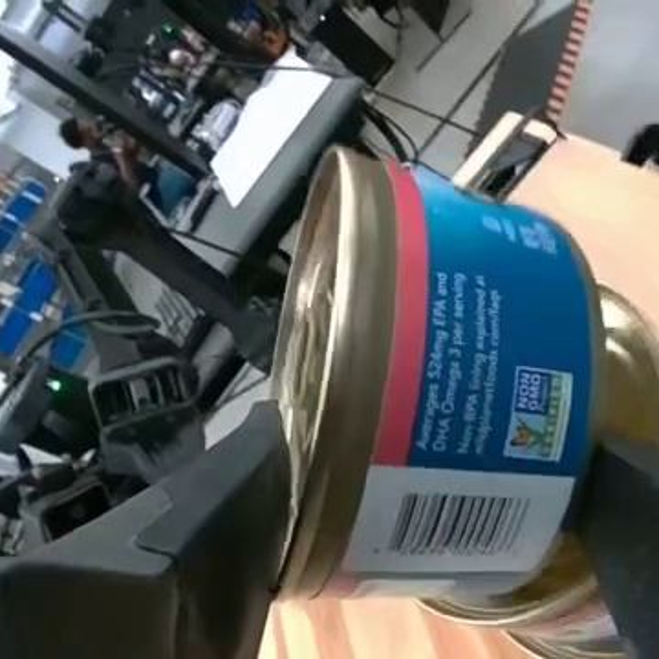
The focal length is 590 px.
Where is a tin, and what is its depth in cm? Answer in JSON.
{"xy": [442, 341], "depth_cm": 8.7}
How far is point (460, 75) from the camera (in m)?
3.19
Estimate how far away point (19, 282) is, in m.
4.50
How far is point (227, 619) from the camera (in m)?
0.08
